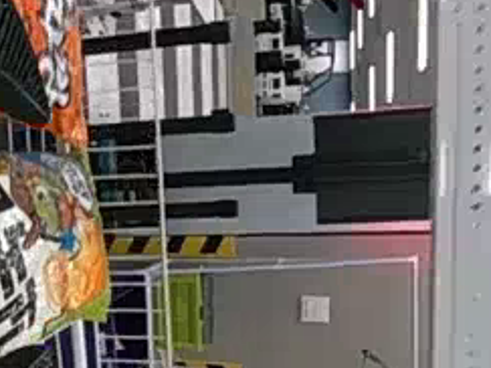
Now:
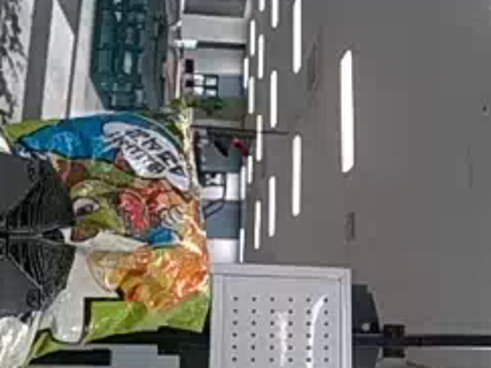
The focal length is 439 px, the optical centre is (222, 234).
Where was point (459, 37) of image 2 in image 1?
out of view
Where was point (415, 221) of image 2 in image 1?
out of view
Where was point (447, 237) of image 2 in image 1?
out of view
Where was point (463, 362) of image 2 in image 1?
out of view
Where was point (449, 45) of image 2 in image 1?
out of view
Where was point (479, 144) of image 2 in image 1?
out of view
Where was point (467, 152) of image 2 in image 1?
out of view
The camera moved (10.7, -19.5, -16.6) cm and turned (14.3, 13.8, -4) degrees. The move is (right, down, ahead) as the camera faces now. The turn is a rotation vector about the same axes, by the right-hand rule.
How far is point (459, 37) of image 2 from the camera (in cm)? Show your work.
Same point in image 1: out of view, so can't triangulate
Estimated depth ≈ 255.0 cm
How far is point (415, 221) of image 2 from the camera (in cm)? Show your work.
Same point in image 1: out of view, so can't triangulate
Estimated depth ≈ 299.0 cm
